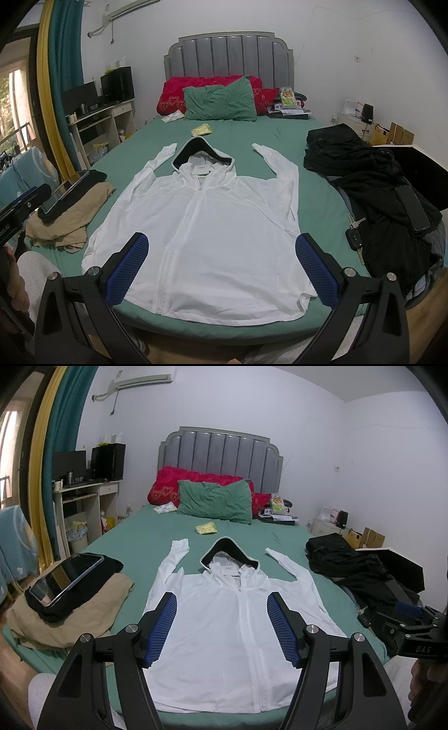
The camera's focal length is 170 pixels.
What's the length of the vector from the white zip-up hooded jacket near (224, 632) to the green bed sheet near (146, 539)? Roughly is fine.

64 cm

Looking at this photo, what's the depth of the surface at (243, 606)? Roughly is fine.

46 cm

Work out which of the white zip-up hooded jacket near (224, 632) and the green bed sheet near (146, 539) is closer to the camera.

The white zip-up hooded jacket

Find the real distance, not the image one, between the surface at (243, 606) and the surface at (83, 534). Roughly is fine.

159 cm

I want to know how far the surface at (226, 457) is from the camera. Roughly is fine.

175 cm

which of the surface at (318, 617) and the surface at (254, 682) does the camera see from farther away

The surface at (318, 617)

